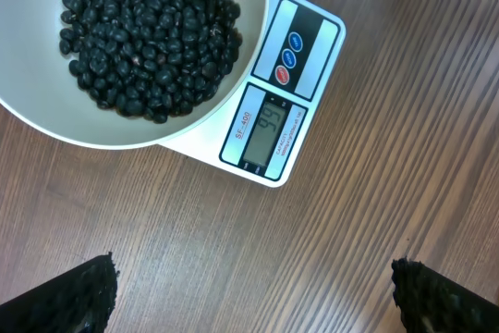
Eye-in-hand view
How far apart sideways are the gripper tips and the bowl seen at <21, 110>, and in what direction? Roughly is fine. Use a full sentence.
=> The lateral shift required before the jaws line up with the bowl seen at <21, 110> is 13 cm left.
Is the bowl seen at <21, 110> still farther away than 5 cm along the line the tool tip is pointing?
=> Yes.
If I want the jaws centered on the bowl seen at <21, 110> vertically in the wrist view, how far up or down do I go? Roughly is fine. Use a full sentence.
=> To line the gripper up with the bowl seen at <21, 110> in its own frame, it must move 3 cm up.
